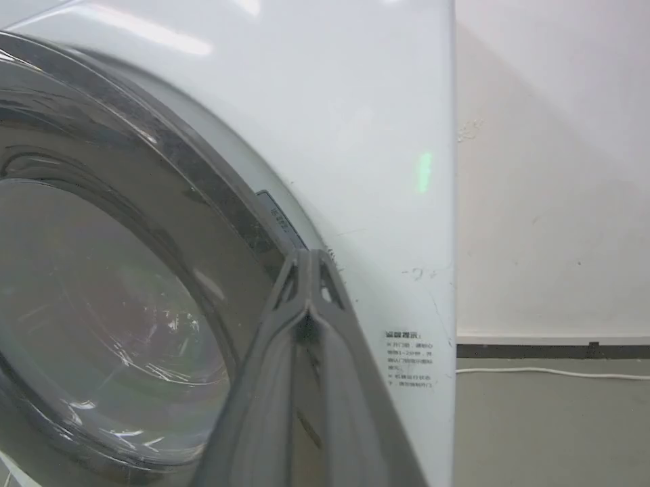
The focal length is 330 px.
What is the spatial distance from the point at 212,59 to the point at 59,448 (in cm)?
43.4

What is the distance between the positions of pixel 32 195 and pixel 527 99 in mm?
735

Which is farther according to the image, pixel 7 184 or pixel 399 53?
pixel 7 184

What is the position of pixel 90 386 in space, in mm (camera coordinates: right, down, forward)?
(-260, 159, 345)

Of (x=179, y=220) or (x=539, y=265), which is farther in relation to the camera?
(x=539, y=265)

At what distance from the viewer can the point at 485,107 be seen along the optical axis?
630mm

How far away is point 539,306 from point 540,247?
0.14m

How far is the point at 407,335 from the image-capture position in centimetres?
21.8

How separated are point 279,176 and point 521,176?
629mm

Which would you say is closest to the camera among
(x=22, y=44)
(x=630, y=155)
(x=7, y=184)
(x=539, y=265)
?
(x=22, y=44)

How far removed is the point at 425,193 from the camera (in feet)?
0.60

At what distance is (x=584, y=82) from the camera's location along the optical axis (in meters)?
0.58

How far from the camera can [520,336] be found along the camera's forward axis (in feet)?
2.61

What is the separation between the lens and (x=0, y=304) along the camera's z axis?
1.009 feet

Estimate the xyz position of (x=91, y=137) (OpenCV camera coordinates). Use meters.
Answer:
(-0.125, -0.057, 0.166)

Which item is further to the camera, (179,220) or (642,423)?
(642,423)

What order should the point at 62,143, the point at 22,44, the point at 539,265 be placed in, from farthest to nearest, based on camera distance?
the point at 539,265
the point at 62,143
the point at 22,44

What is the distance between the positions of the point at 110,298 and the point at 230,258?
208 mm

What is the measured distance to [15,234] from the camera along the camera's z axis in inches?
10.54

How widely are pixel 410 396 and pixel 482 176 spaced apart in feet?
1.85

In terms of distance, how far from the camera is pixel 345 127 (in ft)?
0.58

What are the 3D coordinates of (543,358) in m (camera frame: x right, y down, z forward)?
(0.511, 0.271, 0.803)

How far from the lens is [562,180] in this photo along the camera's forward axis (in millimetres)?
655
